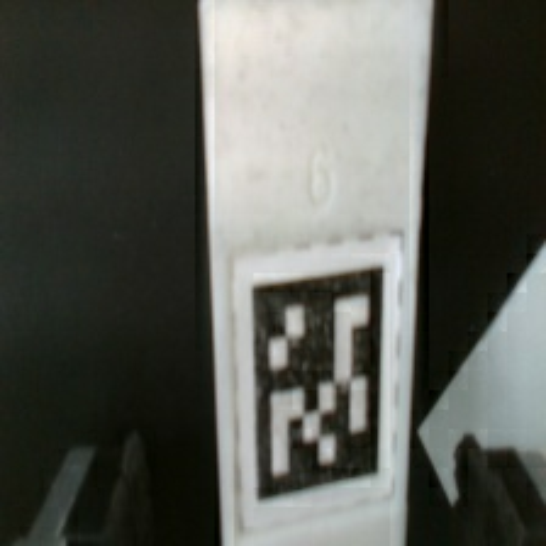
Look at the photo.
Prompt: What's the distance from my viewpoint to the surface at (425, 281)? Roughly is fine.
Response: 0.09 m

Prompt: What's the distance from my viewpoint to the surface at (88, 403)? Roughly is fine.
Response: 0.08 m

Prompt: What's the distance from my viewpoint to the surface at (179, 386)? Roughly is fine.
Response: 0.09 m

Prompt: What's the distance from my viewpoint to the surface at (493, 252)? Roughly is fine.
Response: 0.09 m

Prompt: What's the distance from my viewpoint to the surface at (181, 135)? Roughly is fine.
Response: 0.08 m

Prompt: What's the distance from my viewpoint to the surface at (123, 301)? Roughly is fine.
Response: 0.08 m

